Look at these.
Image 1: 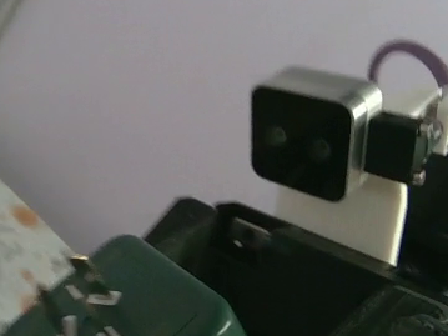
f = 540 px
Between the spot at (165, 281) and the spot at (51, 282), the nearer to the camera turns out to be the spot at (165, 281).
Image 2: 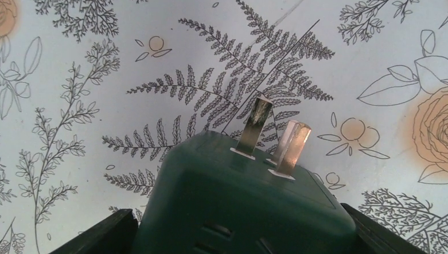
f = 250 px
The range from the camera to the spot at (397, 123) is 107mm.
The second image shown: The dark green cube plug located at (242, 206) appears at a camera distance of 70mm.
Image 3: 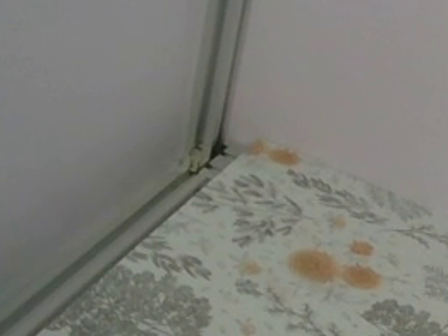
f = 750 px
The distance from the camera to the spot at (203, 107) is 747mm.
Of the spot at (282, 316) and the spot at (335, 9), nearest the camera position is the spot at (282, 316).
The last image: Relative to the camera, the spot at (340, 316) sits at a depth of 561mm.
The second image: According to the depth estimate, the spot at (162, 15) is 118mm from the camera.
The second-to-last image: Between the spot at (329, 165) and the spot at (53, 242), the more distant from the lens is the spot at (53, 242).
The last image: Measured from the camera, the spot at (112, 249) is 601mm away.
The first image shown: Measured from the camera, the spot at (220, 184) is 751mm away.
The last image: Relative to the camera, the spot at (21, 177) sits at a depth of 541mm.
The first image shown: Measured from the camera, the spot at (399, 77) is 686mm away.
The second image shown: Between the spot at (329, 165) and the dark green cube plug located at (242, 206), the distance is 62mm.
